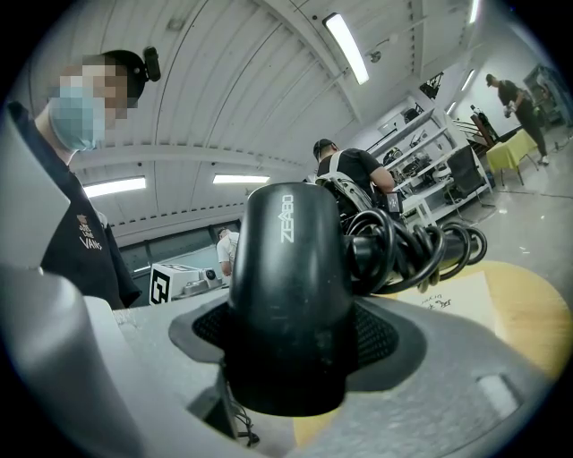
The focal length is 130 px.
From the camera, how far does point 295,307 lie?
8.0 cm

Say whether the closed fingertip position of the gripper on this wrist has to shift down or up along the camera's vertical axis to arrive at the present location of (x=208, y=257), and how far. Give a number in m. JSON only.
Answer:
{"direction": "down", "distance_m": 0.799}

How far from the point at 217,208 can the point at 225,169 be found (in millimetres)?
1482

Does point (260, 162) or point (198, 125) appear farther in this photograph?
point (260, 162)

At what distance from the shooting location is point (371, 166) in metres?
0.663

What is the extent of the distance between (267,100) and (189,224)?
10.337 ft

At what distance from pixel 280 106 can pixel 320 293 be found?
2498mm

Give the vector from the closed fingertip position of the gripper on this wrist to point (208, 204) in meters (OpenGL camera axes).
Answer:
(-2.075, 0.592, -3.075)

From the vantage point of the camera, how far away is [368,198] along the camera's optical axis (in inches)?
26.01

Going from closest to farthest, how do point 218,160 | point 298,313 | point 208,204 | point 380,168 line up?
point 298,313, point 380,168, point 218,160, point 208,204

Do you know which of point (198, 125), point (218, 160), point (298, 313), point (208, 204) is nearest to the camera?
point (298, 313)

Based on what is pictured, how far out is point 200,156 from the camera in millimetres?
1649

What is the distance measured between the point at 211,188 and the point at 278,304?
3262 millimetres

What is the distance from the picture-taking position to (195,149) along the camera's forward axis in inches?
62.74

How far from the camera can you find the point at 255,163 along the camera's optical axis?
2.438 m

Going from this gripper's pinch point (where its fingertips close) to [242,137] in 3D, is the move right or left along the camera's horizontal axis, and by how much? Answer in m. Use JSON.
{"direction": "left", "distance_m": 0.760}

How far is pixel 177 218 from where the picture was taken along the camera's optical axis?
2732 millimetres

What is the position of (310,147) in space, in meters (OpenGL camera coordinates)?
(0.536, 1.969, -3.119)

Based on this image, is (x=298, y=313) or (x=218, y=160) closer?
(x=298, y=313)

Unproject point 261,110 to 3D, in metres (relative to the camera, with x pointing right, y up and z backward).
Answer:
(-0.401, 1.706, -1.639)

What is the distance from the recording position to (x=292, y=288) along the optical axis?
84 millimetres

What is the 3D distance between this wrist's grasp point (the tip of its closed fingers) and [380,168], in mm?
843

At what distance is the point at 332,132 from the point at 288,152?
1.245 m

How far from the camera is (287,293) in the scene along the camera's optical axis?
0.083 metres

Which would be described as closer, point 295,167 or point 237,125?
point 237,125

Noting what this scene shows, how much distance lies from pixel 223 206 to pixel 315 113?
3.262m

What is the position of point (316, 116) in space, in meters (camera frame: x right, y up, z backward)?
(0.540, 2.131, -2.217)
